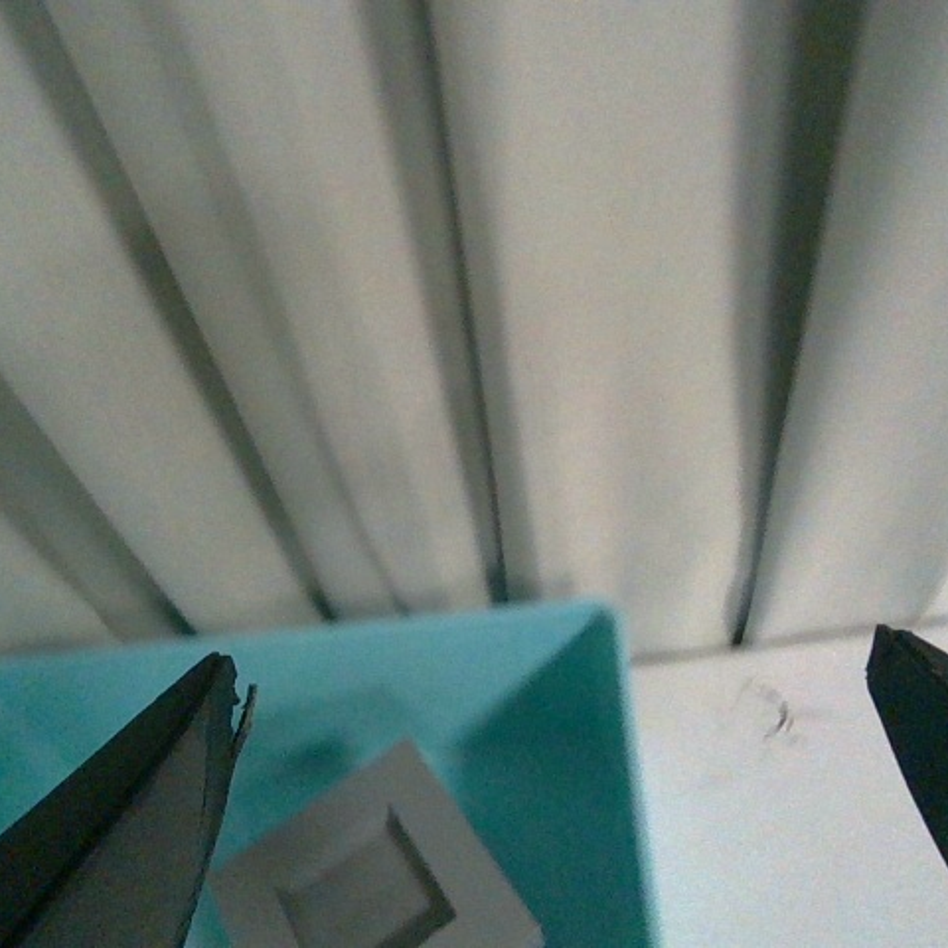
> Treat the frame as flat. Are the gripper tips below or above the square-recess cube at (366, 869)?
Above
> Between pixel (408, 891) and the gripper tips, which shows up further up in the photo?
The gripper tips
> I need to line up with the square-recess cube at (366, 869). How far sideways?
Left: 4.0 cm
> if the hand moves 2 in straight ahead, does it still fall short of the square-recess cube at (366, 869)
Yep
